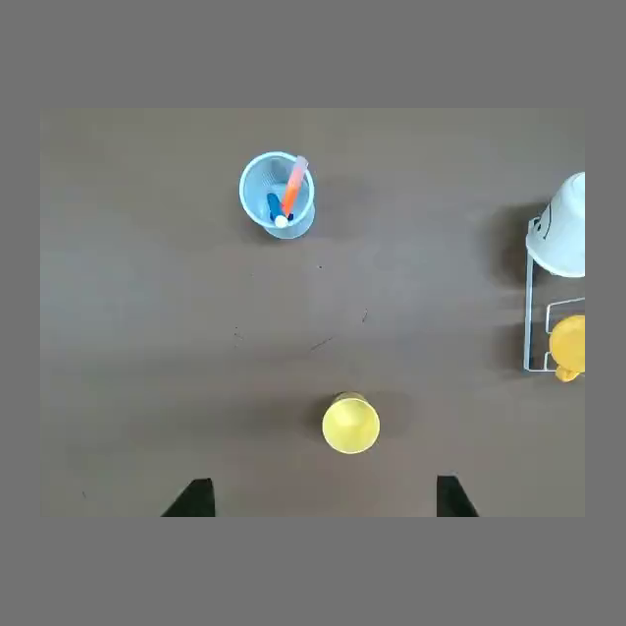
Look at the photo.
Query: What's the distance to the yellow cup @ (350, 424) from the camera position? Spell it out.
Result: Fifty-three centimetres.
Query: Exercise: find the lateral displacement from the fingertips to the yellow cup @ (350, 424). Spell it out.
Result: Right one centimetre.
